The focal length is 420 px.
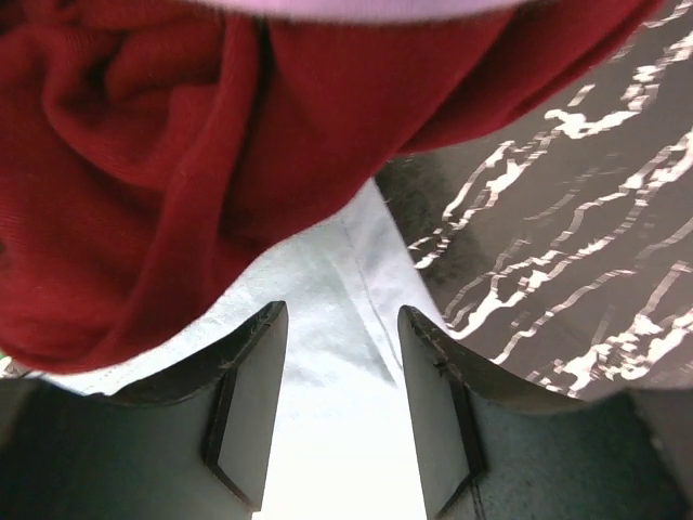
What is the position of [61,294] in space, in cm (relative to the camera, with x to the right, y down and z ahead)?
(-5.5, 0.6, 8.0)

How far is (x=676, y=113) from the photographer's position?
207 millimetres

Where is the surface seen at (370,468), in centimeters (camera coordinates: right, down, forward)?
(1.4, 12.5, 25.7)

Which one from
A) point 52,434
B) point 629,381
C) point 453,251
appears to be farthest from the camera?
point 629,381

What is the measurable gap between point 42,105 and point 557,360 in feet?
0.917

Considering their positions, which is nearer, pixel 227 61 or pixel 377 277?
pixel 227 61

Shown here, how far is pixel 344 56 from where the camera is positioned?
0.066m

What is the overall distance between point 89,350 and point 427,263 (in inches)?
6.01

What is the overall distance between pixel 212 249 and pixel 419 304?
5.73 inches

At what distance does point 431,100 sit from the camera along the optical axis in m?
0.064

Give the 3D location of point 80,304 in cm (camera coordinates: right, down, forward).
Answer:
(-5.2, 0.8, 8.1)

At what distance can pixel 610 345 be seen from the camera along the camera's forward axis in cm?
27.2

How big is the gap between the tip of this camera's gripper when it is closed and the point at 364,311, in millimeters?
56

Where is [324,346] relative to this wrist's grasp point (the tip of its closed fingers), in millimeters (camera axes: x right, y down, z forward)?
(-10, 21, 58)

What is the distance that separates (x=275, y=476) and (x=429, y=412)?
169 millimetres

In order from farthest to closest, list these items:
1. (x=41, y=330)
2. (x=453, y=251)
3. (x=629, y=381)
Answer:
(x=629, y=381), (x=453, y=251), (x=41, y=330)

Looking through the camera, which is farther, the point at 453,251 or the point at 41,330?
the point at 453,251

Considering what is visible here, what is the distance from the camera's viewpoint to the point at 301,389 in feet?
0.704

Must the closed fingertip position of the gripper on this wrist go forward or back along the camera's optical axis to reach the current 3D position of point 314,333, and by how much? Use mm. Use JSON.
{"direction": "forward", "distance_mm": 53}

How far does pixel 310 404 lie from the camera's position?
221mm

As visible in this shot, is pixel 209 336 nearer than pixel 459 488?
No

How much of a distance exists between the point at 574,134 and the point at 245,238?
0.577ft

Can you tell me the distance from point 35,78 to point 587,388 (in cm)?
32.7

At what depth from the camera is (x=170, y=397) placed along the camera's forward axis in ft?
0.231

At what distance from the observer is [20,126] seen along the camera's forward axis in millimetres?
84

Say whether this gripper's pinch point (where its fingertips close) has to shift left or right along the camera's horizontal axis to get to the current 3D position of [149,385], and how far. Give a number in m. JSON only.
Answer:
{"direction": "left", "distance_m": 0.035}

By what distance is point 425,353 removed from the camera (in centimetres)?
10.7
